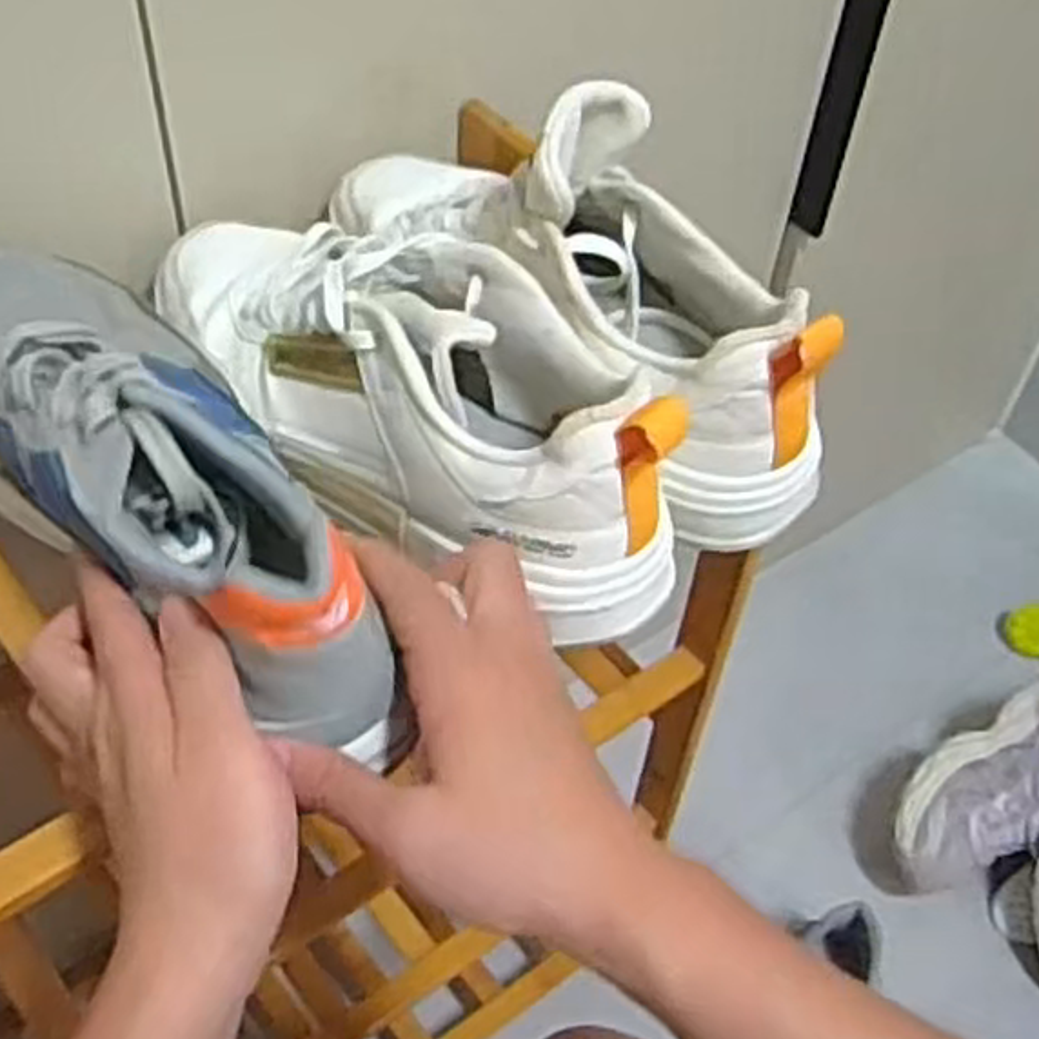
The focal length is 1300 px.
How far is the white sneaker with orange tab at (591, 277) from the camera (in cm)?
56.9
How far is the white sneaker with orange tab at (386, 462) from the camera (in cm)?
54.4
